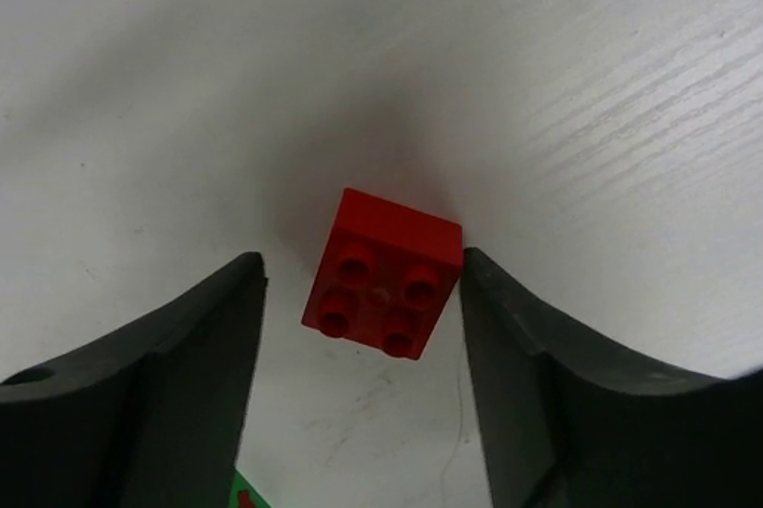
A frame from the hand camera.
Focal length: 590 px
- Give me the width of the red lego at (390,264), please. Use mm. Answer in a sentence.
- Edge to edge, the red lego at (390,264) spans 31 mm.
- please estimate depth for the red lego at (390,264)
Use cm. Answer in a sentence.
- The distance between the lens and the red lego at (390,264) is 14 cm.
